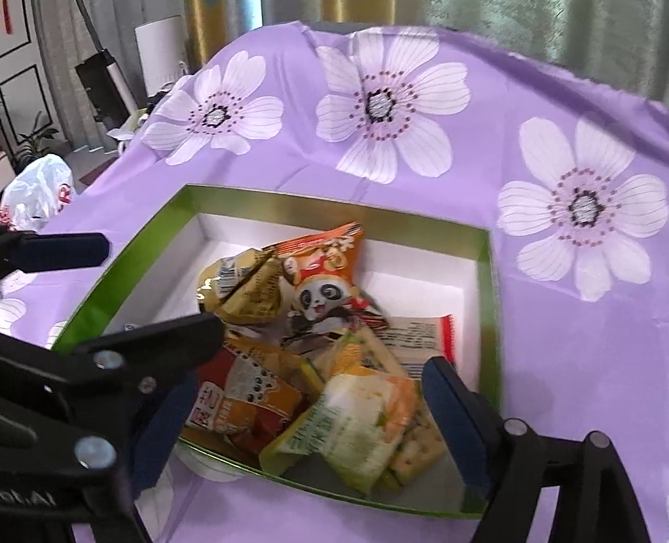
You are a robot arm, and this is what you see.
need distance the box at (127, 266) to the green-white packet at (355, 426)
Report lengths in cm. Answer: About 20.5 cm apart.
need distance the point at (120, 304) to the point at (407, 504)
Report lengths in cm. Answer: About 25.0 cm apart.
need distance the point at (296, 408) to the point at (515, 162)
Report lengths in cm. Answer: About 36.0 cm apart.
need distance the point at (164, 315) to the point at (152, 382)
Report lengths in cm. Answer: About 21.7 cm apart.
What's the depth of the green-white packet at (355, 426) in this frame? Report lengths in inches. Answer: Close to 5.6 in.
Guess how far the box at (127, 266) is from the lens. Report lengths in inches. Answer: Close to 8.7 in.
